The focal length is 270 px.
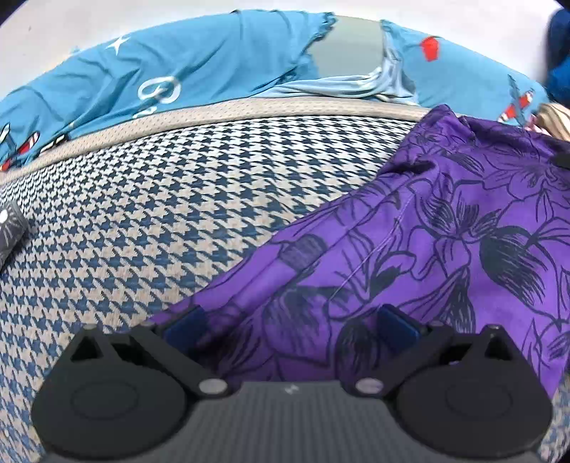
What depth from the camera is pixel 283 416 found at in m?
0.049

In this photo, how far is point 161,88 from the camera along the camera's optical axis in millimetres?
323

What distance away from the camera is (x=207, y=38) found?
0.299 meters

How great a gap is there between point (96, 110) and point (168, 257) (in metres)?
0.338

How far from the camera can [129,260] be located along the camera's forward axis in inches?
7.83

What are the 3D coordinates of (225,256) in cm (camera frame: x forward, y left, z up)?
(20.5, 5.1, -0.9)

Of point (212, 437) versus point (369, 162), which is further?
point (369, 162)

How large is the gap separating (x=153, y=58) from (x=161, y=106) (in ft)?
0.280

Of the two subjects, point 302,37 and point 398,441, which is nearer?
point 398,441

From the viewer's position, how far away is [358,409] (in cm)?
5.0

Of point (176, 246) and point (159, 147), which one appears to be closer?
point (176, 246)

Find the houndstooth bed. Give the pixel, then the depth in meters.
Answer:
(185,199), 0.240 meters

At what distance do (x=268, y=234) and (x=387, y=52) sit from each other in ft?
1.244

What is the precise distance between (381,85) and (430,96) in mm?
114

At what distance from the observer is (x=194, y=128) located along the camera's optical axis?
33.3 cm

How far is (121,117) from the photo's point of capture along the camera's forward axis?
328 mm

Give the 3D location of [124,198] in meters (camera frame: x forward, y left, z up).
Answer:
(0.243, 0.180, 0.050)

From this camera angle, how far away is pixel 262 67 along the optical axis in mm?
335

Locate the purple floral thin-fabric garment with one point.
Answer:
(445,249)
